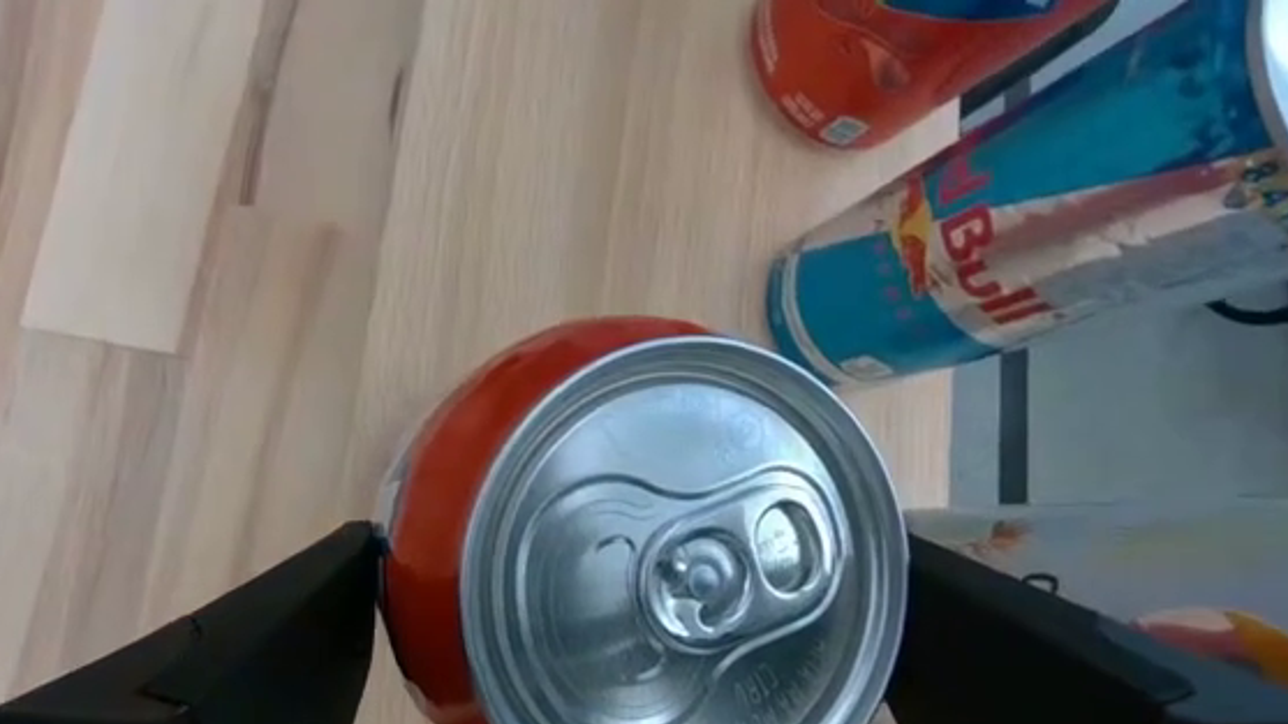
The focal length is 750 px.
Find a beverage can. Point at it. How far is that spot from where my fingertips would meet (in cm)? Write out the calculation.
Where the fingertips would meet: pixel (626, 547), depth ≈ 10.9 cm
Beverage can: pixel (648, 558), depth ≈ 8.2 cm
Forward = object depth − fingertip depth = 8.2 − 10.9 = -2.7 cm
Right of the fingertips ≈ 0.0 cm
Down from the fingertips ≈ -0.3 cm
Total distance = √(forward² + right² + down²) = √((-2.7)² + 0.0² + (-0.3)²) = 2.7 cm
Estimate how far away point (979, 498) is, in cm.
141.7
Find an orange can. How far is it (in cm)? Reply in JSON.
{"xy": [865, 61], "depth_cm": 20.9}
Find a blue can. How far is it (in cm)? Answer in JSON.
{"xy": [1111, 200], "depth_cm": 13.3}
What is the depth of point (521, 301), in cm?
21.3
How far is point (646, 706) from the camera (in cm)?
8.2
